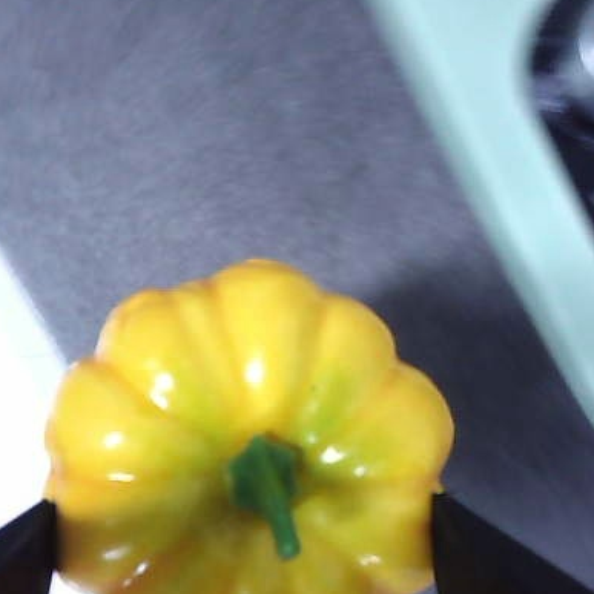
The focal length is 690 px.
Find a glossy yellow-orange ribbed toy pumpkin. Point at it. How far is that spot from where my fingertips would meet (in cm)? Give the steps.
Where the fingertips would meet: at (246, 521), depth ≈ 12.3 cm
Glossy yellow-orange ribbed toy pumpkin: at (252, 473), depth ≈ 11.1 cm
Ahead = object depth - fingertip depth = 11.1 - 12.3 = -1.2 cm
Right of the fingertips ≈ 0.1 cm
Down from the fingertips ≈ -1.1 cm
Total distance = √(ahead² + right² + down²) = √((-1.2)² + 0.1² + (-1.1)²) = 1.6 cm
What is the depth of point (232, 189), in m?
0.24
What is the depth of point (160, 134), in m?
0.24
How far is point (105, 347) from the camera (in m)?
0.12
